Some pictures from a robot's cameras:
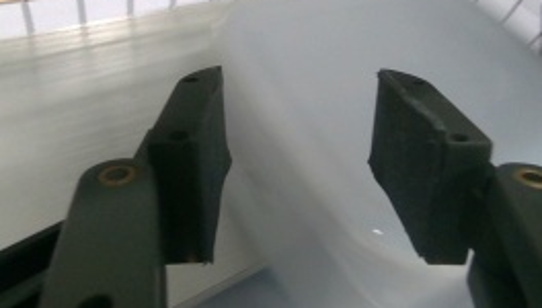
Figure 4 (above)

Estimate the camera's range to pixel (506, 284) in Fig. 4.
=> 0.068m
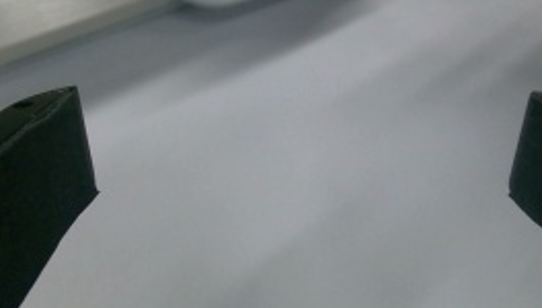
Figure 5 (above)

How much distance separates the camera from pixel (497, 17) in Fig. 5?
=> 0.273m
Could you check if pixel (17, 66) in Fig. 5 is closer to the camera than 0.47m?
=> yes
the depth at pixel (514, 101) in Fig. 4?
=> 0.262m
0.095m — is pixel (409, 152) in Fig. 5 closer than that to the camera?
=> no
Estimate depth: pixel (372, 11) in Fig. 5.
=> 0.266m
